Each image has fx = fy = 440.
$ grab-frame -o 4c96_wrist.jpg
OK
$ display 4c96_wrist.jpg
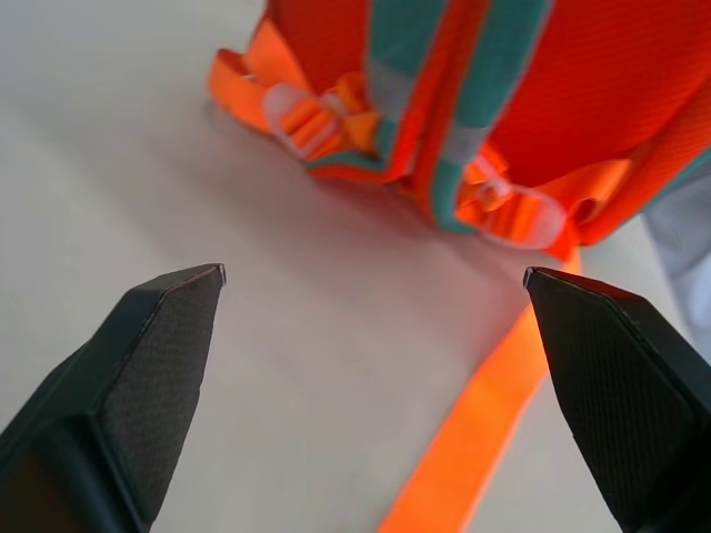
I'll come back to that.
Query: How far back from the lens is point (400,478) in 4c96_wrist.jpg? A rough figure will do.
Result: It's roughly 14 cm from the lens.
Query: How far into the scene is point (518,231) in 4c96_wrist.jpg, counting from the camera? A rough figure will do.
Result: Roughly 21 cm from the viewpoint.
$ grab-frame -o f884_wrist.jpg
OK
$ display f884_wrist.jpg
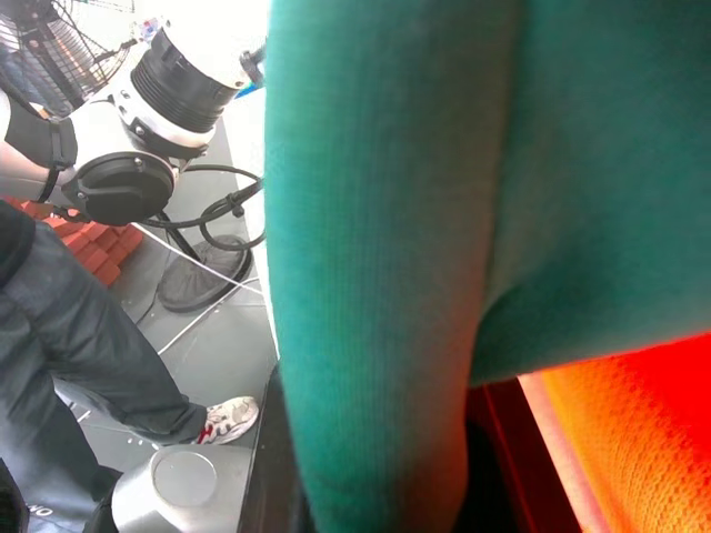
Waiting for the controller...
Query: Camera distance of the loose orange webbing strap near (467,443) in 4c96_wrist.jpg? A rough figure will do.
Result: Its depth is about 15 cm.
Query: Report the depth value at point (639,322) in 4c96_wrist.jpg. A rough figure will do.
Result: Around 7 cm.
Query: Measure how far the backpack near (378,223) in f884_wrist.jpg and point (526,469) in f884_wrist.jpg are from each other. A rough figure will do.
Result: About 4 cm apart.
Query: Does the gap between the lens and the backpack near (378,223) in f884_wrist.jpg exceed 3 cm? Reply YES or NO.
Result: YES
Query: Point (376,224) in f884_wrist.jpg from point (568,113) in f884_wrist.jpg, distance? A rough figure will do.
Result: About 3 cm apart.
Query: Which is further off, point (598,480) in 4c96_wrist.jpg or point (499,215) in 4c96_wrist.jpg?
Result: Point (499,215) in 4c96_wrist.jpg is farther.
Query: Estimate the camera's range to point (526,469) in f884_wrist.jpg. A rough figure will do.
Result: 6 cm.
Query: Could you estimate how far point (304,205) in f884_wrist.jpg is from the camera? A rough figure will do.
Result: About 5 cm.
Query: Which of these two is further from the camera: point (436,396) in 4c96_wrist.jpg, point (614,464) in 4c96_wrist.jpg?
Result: It's point (436,396) in 4c96_wrist.jpg.
